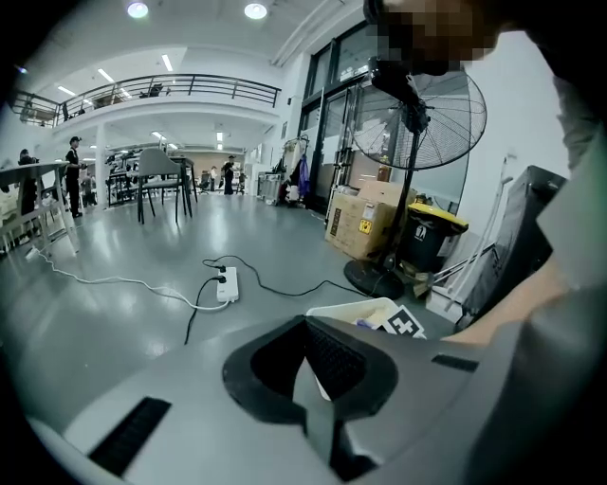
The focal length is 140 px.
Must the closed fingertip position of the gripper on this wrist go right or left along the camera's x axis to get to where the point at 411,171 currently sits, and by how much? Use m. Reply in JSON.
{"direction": "right", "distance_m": 0.587}

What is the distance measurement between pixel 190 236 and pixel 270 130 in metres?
5.227

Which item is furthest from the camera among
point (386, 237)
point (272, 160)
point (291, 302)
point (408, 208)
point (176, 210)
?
point (272, 160)

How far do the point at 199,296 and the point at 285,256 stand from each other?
0.614m

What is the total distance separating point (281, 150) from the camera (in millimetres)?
3603

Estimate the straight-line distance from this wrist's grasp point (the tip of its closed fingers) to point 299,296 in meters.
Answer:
0.592

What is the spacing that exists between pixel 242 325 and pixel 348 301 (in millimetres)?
501

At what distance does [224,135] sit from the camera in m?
4.715

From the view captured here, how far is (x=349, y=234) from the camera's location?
3.843ft

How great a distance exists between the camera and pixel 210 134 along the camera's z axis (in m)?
4.406

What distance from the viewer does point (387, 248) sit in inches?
31.91

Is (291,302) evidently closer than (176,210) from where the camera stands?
Yes

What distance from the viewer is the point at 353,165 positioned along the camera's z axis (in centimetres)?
209.3

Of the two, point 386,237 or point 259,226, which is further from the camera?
point 259,226

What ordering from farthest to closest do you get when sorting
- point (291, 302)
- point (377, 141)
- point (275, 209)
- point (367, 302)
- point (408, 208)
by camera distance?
point (275, 209) > point (377, 141) > point (408, 208) > point (291, 302) > point (367, 302)

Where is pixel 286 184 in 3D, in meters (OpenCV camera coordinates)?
(-0.350, -1.381, 3.071)

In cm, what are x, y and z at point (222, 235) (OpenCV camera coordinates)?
(-72.1, -9.0, 119.5)

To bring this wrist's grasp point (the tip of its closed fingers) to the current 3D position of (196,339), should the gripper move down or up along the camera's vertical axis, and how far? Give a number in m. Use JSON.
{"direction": "down", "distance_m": 0.268}

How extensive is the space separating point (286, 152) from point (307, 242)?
3012 mm

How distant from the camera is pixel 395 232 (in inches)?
30.29

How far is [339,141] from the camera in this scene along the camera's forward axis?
2.150 meters

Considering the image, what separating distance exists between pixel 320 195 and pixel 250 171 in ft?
11.099

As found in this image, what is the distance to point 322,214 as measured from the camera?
289.7cm

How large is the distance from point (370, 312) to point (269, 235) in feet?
3.634

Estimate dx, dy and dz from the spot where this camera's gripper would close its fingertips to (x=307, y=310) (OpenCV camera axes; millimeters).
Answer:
(15, 231, 485)

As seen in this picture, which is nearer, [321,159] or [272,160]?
[321,159]

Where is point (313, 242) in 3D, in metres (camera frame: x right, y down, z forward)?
(0.105, -0.023, 1.355)
